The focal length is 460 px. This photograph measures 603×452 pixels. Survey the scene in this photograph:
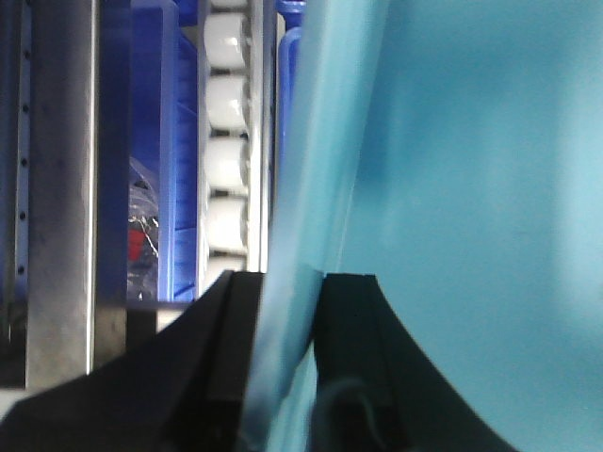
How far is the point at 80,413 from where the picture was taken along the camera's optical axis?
0.203 feet

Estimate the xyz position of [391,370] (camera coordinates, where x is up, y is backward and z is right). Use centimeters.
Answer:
(-2.8, -8.0, 1.7)

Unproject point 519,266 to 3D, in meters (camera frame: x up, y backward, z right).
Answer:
(-0.026, -0.195, 0.095)

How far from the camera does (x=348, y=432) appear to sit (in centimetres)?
7.0

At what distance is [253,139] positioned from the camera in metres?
0.285

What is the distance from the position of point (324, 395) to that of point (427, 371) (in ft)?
0.064

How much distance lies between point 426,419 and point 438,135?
0.149 meters

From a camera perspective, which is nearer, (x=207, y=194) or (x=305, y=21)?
(x=305, y=21)

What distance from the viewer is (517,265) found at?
19.5 cm

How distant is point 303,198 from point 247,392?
0.136 feet

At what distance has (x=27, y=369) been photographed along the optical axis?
25.6 cm

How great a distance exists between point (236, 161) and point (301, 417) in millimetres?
178

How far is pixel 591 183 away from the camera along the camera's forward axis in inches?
7.40

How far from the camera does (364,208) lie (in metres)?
0.206

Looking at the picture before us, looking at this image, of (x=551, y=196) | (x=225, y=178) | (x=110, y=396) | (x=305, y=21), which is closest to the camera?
(x=110, y=396)

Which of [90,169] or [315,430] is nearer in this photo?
[315,430]

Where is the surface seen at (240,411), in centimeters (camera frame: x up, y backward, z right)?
(-3.6, -8.0, -0.8)

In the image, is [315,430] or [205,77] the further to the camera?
[205,77]

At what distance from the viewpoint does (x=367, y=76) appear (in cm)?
20.2

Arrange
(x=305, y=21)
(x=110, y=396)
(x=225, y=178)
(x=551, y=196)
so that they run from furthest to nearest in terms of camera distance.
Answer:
(x=225, y=178), (x=551, y=196), (x=305, y=21), (x=110, y=396)

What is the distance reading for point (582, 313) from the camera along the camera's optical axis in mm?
194

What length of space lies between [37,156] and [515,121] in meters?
0.239
